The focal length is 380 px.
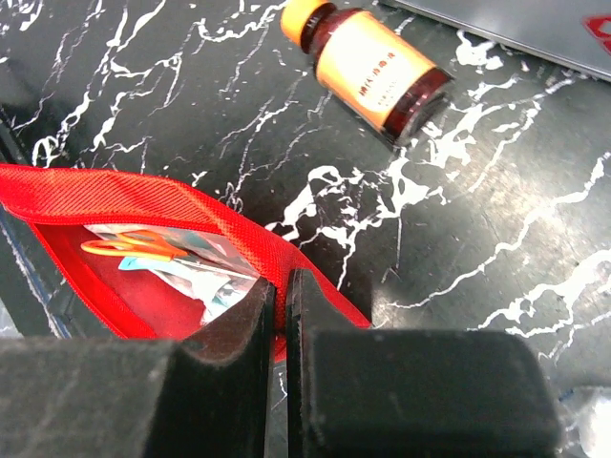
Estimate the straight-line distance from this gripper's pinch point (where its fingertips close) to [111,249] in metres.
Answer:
0.09

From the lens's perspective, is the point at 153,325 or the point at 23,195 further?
the point at 153,325

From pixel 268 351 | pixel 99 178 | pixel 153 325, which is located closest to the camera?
pixel 268 351

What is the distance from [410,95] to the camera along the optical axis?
0.18m

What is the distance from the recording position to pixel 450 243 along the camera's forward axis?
8.50 inches

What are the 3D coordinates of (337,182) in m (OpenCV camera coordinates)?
(0.020, -0.032, 0.238)

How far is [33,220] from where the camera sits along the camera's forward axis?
6.48 inches

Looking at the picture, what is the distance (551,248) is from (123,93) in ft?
1.04

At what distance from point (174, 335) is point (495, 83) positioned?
21.7cm

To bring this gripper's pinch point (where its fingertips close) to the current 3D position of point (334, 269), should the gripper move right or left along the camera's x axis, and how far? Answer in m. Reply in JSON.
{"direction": "right", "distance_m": 0.026}

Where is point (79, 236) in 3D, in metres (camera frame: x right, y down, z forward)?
(-0.110, 0.002, 0.180)

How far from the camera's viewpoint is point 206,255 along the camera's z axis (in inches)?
6.83

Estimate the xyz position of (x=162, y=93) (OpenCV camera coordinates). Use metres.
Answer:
(-0.109, -0.106, 0.285)

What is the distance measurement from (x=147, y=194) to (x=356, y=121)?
0.14m

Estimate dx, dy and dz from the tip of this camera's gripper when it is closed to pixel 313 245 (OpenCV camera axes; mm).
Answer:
(13, -8, 97)

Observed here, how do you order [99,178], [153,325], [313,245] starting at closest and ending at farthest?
[99,178]
[153,325]
[313,245]

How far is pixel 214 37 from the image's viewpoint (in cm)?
26.5

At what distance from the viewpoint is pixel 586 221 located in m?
0.19

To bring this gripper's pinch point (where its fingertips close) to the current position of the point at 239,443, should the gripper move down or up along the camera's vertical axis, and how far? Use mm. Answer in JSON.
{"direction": "down", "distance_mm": 21}

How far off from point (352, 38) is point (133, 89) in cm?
19.5

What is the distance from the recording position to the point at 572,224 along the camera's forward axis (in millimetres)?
193

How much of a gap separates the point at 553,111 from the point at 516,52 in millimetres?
37

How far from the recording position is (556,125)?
7.62 inches

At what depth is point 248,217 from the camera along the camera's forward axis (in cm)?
26.3

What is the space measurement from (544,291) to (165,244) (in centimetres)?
19.7

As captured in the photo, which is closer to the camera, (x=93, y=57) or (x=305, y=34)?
(x=305, y=34)

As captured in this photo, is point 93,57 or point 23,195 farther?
point 93,57
